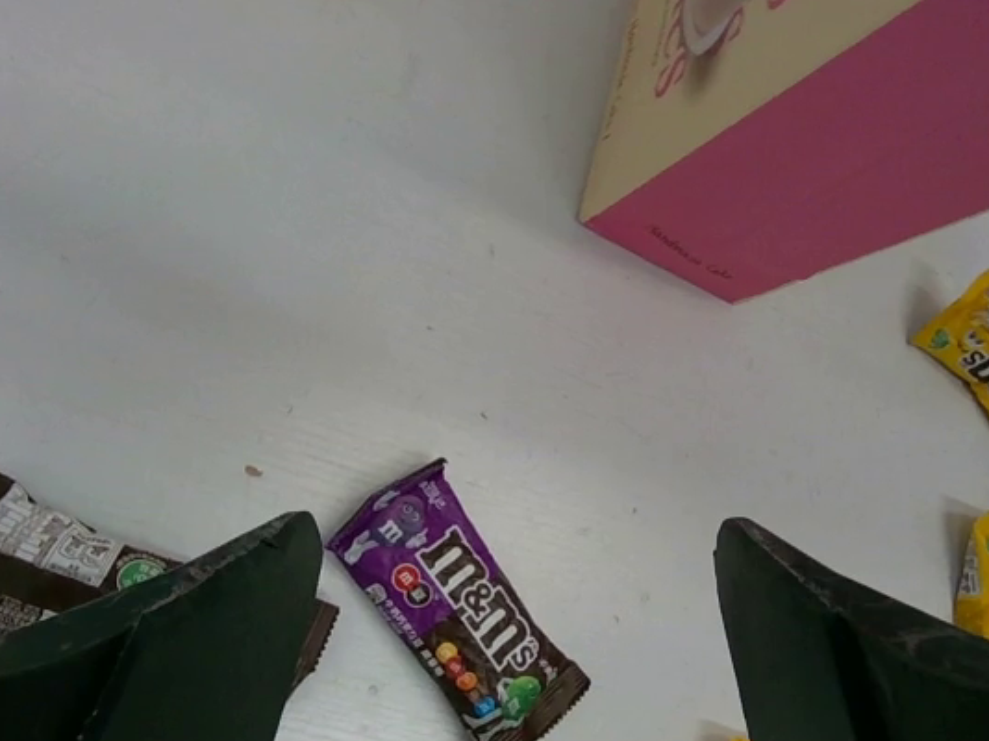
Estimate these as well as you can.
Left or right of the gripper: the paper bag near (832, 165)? right
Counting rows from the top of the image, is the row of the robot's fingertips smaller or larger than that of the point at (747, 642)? Smaller
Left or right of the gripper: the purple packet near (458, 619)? left
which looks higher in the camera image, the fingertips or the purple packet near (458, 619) The fingertips
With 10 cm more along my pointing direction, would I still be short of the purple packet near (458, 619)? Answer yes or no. No
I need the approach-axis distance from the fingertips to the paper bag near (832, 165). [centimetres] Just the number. 19.4
